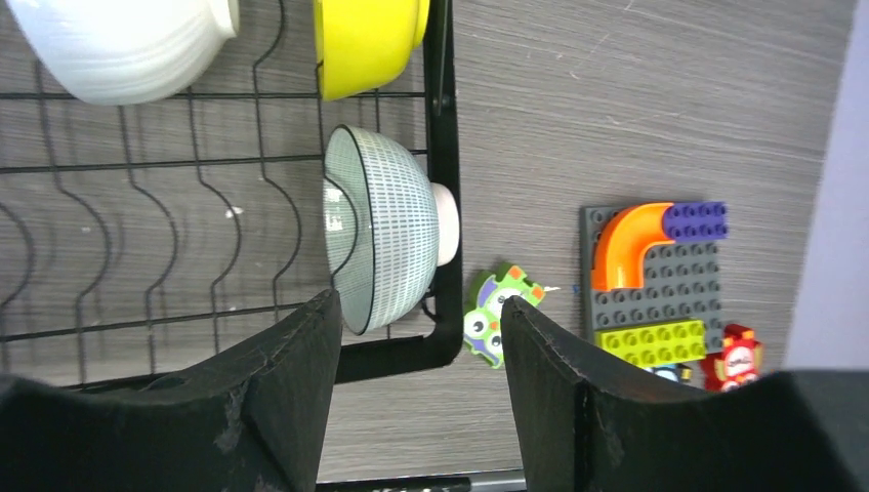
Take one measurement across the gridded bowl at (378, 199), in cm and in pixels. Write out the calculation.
Real size ≈ 9.4 cm
Opposite edges: (375, 133), (388, 323)
Size in the image = sqrt((388 - 375)^2 + (323 - 133)^2) = 190 px
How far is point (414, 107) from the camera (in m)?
0.306
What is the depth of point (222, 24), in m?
0.199
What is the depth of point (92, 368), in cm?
27.2
